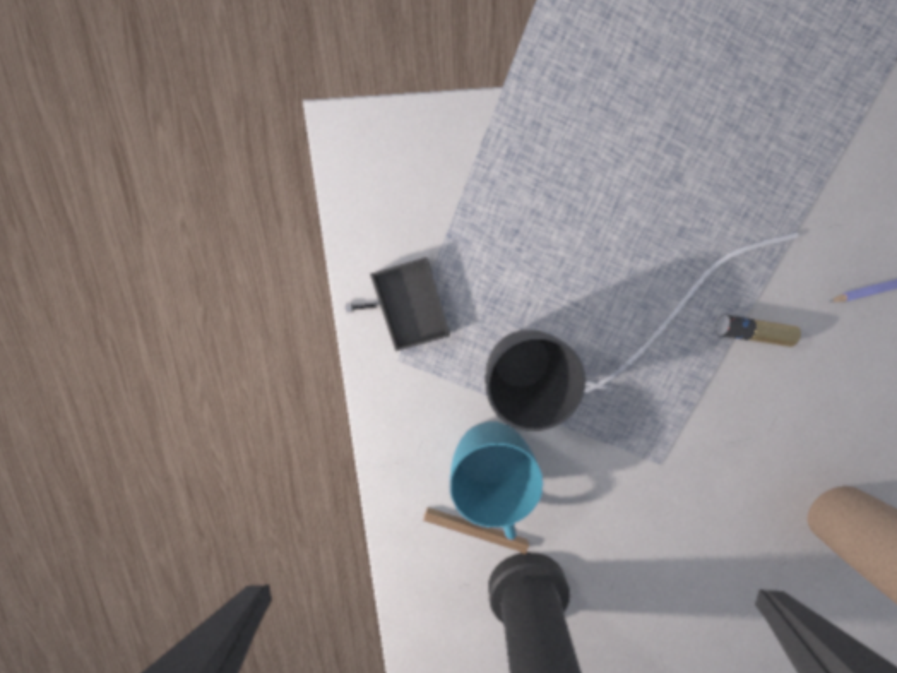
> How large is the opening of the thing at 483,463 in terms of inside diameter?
8.0 centimetres
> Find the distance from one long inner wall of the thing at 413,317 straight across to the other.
4.7 centimetres
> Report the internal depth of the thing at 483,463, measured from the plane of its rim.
6.6 centimetres
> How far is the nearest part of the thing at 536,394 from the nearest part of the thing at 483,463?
2.0 centimetres
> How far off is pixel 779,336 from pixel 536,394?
23.0 centimetres
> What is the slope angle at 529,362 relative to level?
0°
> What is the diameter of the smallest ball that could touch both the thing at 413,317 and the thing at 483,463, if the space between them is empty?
9.1 centimetres
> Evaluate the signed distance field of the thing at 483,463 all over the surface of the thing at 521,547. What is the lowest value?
3.1 centimetres
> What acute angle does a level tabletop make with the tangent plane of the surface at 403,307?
0°
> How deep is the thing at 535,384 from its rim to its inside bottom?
8.1 centimetres
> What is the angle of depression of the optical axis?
80°
